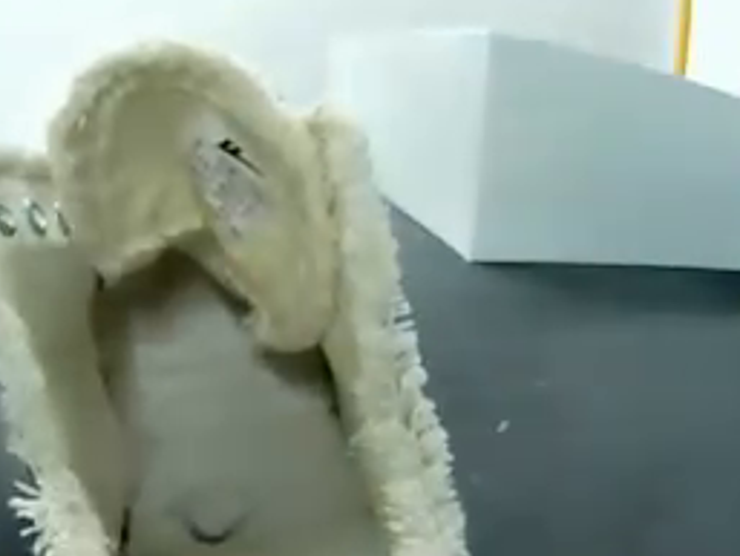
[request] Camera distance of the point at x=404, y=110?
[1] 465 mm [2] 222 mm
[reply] 1
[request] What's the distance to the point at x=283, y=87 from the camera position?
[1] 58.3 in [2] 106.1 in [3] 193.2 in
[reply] 1
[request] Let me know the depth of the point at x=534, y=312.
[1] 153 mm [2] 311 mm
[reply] 2
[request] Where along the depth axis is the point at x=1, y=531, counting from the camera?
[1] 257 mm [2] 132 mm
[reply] 2
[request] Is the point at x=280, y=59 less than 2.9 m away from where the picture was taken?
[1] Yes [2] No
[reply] 1
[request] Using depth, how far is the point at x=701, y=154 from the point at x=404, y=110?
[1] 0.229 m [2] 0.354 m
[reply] 1
